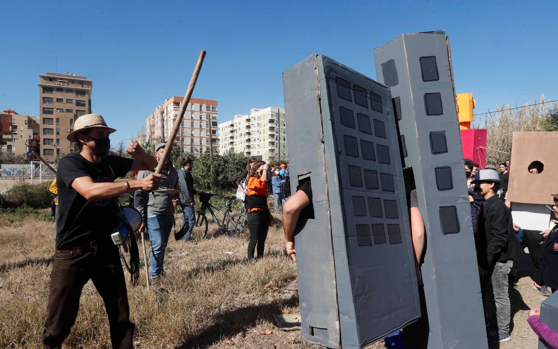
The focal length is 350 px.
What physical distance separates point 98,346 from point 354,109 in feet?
9.98

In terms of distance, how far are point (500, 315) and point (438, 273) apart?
2103mm

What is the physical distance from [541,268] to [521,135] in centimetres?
208

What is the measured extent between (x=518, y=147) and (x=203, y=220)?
7.97 m

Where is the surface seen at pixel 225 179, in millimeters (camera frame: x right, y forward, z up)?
(-3740, 24234, -363)

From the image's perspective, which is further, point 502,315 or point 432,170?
point 502,315

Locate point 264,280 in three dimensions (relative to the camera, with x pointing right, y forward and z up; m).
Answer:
(-0.21, 5.05, -1.54)

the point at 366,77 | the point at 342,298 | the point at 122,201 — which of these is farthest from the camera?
the point at 122,201

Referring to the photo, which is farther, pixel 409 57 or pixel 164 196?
pixel 164 196

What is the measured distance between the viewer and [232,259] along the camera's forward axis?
264 inches

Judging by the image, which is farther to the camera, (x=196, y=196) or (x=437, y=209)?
(x=196, y=196)

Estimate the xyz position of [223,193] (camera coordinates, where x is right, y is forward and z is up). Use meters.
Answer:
(-3.67, 22.91, -1.21)

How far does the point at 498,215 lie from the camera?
146 inches

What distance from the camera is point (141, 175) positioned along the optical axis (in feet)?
17.5

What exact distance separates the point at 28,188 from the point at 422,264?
663 inches

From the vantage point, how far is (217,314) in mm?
4016

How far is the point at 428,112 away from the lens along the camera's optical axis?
2539 mm

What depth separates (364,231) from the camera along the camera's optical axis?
2.13 metres

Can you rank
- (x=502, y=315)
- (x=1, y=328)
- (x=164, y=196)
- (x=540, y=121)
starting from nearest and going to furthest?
(x=1, y=328)
(x=502, y=315)
(x=164, y=196)
(x=540, y=121)

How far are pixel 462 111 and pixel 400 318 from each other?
236 inches

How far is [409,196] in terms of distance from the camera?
8.48 ft

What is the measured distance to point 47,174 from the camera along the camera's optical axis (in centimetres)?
2208

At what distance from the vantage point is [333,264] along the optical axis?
2035 millimetres
